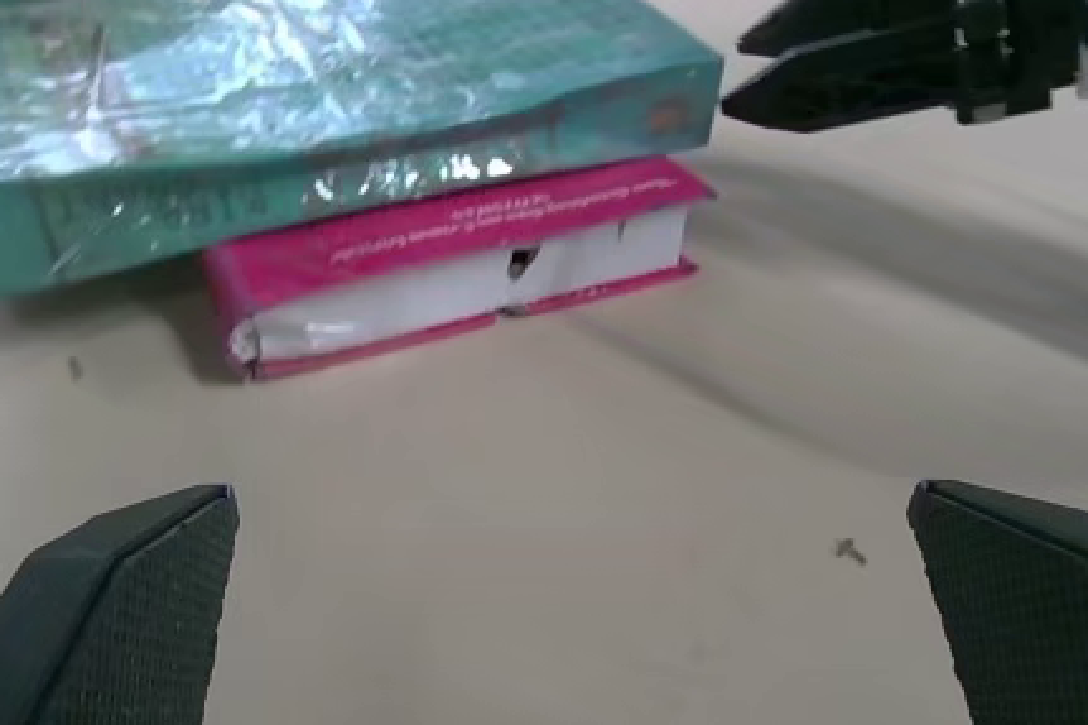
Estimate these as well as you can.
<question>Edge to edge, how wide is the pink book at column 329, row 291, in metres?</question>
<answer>Roughly 0.039 metres</answer>
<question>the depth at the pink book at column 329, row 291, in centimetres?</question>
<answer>Roughly 26.2 centimetres</answer>
